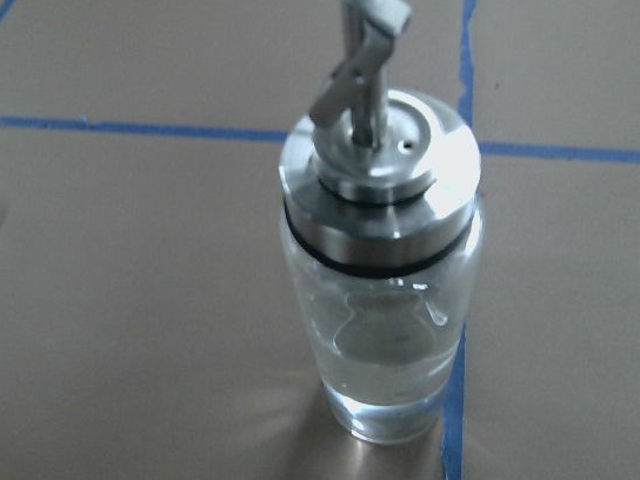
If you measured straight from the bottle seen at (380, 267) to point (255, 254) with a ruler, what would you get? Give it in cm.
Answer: 19.5 centimeters
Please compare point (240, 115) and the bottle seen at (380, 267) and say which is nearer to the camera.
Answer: the bottle seen at (380, 267)
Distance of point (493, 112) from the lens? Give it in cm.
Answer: 36.9 centimeters
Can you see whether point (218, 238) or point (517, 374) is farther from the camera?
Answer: point (218, 238)
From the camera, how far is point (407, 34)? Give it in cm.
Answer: 41.9 centimeters
